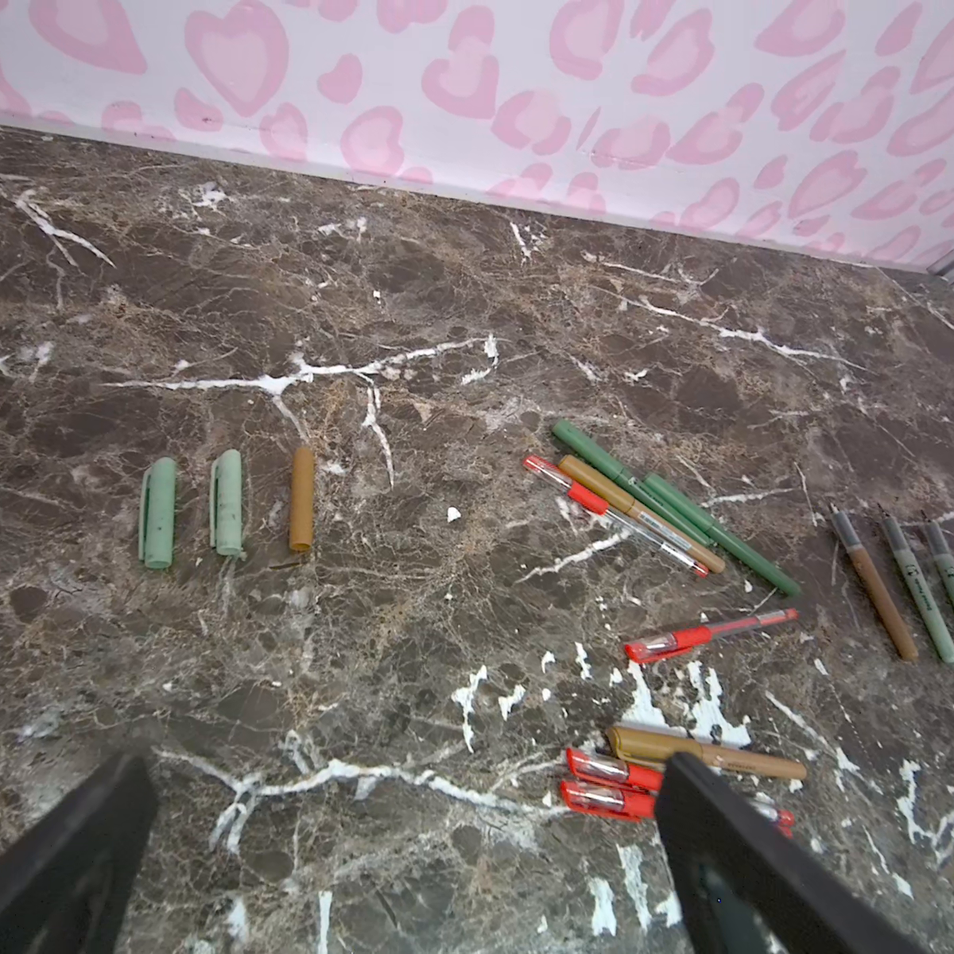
For the next grasp on the red pen at (660,647), shift left or shift right?
Right
Distance, please: fingertips to the tan pen at (575,468). I need it in inches.
12.4 in
How far ahead of the fingertips is the red pen at (660,647), measured along the gripper's pointing direction, in inches?
7.8 in
